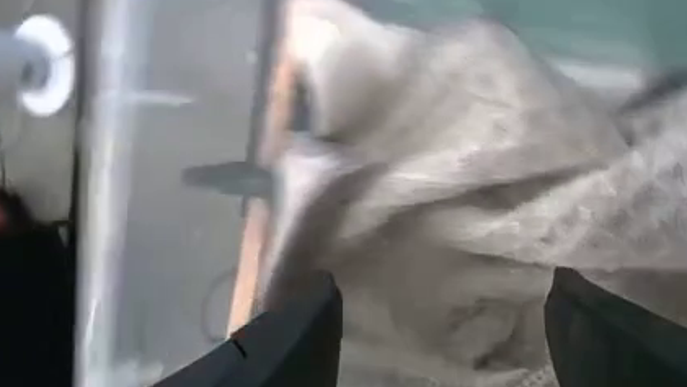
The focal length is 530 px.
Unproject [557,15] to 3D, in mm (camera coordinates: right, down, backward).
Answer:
(94, -78, -225)

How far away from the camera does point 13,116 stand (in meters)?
1.829

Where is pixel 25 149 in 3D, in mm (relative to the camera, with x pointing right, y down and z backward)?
(-1033, -143, -1823)

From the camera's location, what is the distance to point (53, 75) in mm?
1671

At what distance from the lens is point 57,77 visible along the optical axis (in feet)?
5.457

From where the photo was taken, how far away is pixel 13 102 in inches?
71.59

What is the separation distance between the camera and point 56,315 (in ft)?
5.307

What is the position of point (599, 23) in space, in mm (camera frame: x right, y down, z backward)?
(110, -73, -217)

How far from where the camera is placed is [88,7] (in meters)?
1.594

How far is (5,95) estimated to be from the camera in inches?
72.18

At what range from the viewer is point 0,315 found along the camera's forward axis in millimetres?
1511

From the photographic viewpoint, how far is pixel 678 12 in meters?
0.202
